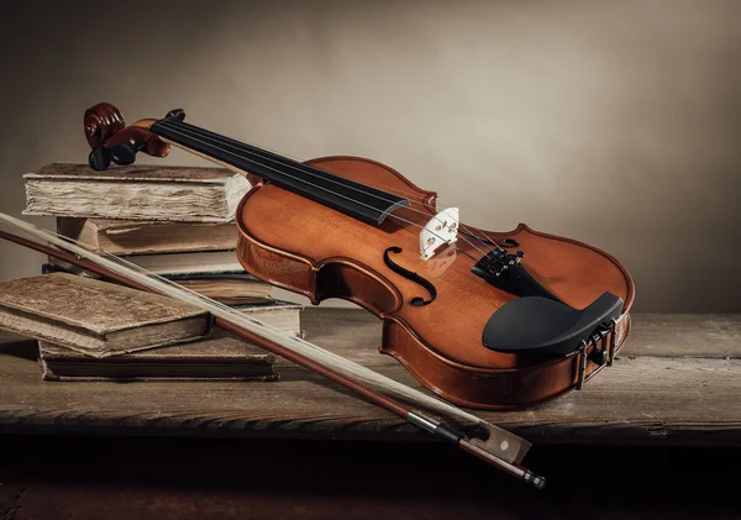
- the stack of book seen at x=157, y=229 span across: 28 centimetres.
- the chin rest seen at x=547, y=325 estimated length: 10 centimetres.
